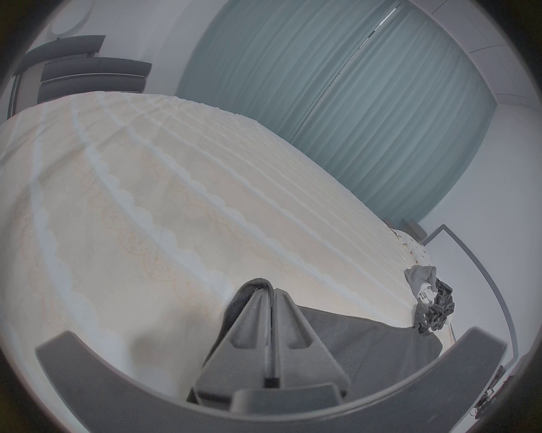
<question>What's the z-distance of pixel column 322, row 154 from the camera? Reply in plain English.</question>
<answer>The camera is separated from pixel column 322, row 154 by 1322 mm.</answer>
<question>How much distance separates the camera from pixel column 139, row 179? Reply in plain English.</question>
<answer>Judging by eye, pixel column 139, row 179 is 119 mm from the camera.</answer>
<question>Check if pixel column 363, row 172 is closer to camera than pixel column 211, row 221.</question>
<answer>no</answer>
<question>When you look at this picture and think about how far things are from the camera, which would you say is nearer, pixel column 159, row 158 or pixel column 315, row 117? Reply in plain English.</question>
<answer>Of pixel column 159, row 158 and pixel column 315, row 117, the one in front from the camera's view is pixel column 159, row 158.</answer>
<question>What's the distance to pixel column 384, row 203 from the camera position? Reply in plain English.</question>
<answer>The z-distance from the camera to pixel column 384, row 203 is 1350 mm.</answer>
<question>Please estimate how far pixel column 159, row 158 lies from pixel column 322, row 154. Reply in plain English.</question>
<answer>Between pixel column 159, row 158 and pixel column 322, row 154, the distance is 1445 mm.</answer>
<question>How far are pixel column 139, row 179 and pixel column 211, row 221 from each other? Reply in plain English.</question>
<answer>The distance from pixel column 139, row 179 to pixel column 211, row 221 is 91 mm.</answer>
